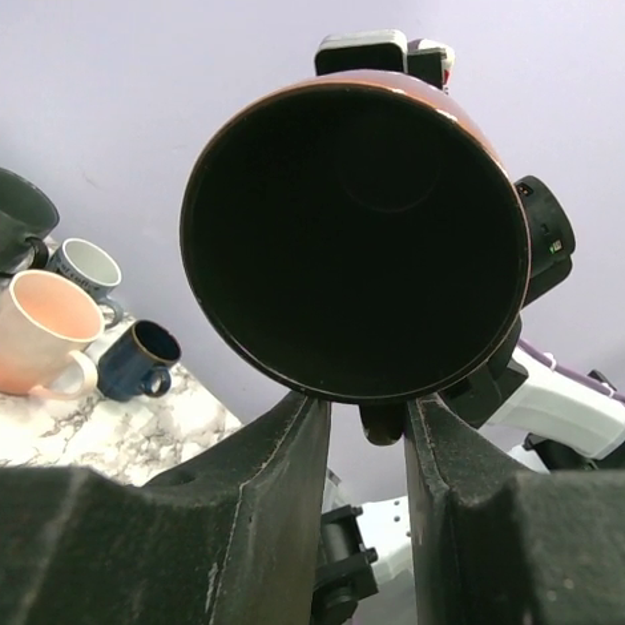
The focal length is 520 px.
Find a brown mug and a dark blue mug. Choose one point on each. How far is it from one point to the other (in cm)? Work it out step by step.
Brown mug: at (355, 230), depth ≈ 15.7 cm
Dark blue mug: at (137, 362), depth ≈ 55.8 cm
Difference in the image plane ≈ 27.1 cm
Depth difference = 55.8 − 15.7 = 40.1 cm
Straight-line distance = √(difference in the image plane² + depth difference²) = √(27.1² + 40.1²) = 48.4 cm
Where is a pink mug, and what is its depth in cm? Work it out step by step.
Position in the image: (33, 333)
Opposite edges: (25, 394), (42, 270)
Size in pixels = √((42 − 25)² + (394 − 270)²) = 125 px
Physical size ≈ 11.8 cm
Distance = focal length × physical size ÷ size in pixels = 520 × 11.8 ÷ 125 = 49.1 cm
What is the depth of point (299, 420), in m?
0.10
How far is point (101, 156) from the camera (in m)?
0.72
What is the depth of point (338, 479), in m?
0.84
